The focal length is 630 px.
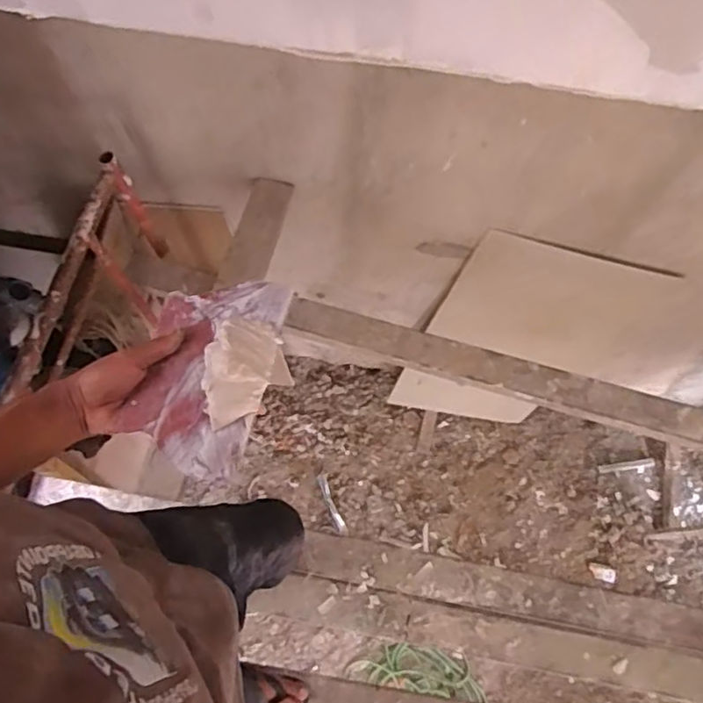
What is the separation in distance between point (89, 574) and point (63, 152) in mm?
1879

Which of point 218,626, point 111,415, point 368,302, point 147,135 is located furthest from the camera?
point 368,302

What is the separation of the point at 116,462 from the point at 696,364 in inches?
92.64

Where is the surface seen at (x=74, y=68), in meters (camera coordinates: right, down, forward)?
(-0.657, -0.665, 1.527)

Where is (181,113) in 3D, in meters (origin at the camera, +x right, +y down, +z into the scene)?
(-0.437, -0.604, 1.652)

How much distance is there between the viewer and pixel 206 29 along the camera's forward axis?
334mm

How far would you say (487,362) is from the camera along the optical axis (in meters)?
1.732

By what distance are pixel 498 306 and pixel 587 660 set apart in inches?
53.42

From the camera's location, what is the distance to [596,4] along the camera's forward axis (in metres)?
0.297

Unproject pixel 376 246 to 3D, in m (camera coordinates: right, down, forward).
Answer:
(0.085, -0.353, 2.185)

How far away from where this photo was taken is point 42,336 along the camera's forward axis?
1.377 meters

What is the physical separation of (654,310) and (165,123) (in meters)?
1.712

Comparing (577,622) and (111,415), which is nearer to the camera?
(111,415)

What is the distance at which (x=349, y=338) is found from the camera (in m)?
1.783

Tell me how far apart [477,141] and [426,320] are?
101.6 cm

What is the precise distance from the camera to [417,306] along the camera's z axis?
8.180ft

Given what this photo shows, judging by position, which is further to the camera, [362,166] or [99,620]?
[362,166]

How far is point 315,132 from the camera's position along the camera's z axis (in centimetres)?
165.8

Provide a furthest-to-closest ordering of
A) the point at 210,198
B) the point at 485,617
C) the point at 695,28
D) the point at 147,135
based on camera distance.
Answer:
1. the point at 210,198
2. the point at 147,135
3. the point at 485,617
4. the point at 695,28

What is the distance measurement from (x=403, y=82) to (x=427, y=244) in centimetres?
74.1

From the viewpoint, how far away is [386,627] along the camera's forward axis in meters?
1.358

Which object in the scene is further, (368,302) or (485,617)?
(368,302)

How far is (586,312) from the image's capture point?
92.51 inches
